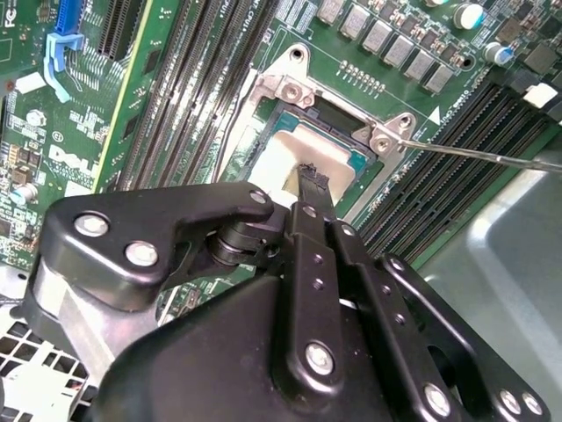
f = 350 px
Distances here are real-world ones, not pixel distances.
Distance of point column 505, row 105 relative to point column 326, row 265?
approximately 0.113 m
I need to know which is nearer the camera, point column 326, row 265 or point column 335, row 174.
point column 326, row 265
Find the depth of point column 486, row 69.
approximately 0.142 m
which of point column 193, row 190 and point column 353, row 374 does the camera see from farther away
point column 193, row 190
